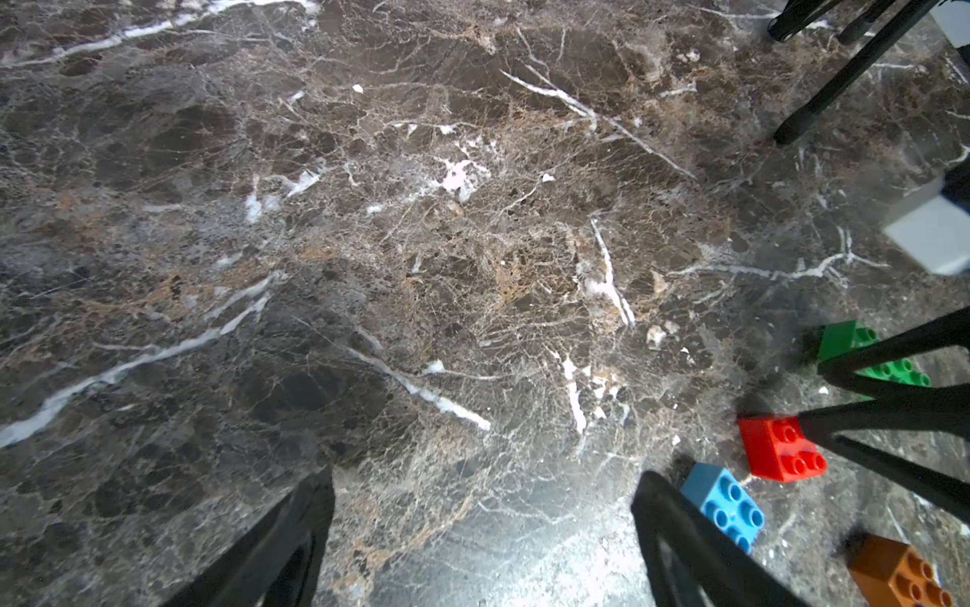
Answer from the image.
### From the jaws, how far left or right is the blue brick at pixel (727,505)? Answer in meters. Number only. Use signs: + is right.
0.134

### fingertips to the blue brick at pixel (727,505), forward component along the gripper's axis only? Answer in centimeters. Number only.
5.2

